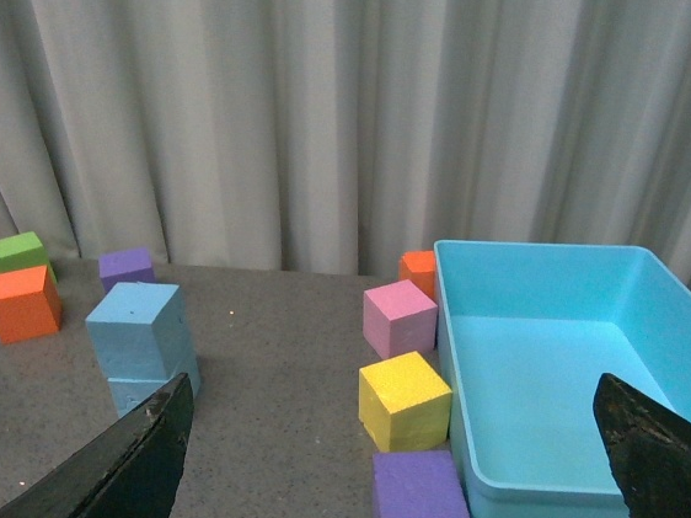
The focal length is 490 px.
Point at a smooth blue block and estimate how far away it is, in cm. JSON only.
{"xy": [139, 331], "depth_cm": 39.0}
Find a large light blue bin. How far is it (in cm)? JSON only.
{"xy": [537, 319], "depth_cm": 60.0}
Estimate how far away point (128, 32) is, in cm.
57.6
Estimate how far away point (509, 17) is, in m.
0.57
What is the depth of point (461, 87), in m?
0.61
